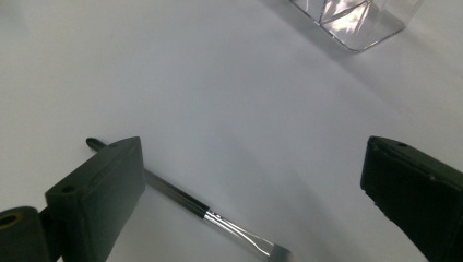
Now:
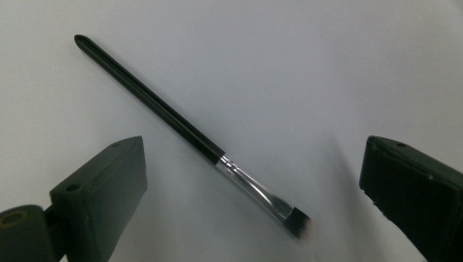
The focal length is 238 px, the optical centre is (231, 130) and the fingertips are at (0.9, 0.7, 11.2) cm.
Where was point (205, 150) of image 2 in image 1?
[192, 208]
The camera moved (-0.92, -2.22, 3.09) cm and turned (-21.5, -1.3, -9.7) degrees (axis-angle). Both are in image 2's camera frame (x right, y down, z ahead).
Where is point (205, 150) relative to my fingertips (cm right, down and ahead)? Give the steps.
In image 1: (192, 208)
Lens distortion: small
With the camera's turn undone = (192, 208) rotated by (21.5, 1.3, 9.7) degrees = (195, 110)
Shift in y = 110 - 150 = -40 px
Pixels from centre = 110 - 130 = -20 px
Depth = (focal length * move down - pixels from centre * move ahead) / shift = (238 * (-2.22) - (-20) * 3.09) / (-40) = (-528.36 - (-61.8)) / (-40) = -466.56 / (-40) = 11.7 cm
Right of the camera = (x - centre x) * depth / focal length = (205 - 231) * 11.7 / 238 = -1.3 cm
Down from the camera = (y - centre y) * depth / focal length = (150 - 130) * 11.7 / 238 = 1.0 cm
From the fingertips = (right, down, depth) - fingertips = (-1.3, 1.0, 11.7) - (0.9, 0.7, 11.2) = (-2.2, 0.3, 0.5) cm
Between the fingers? maybe
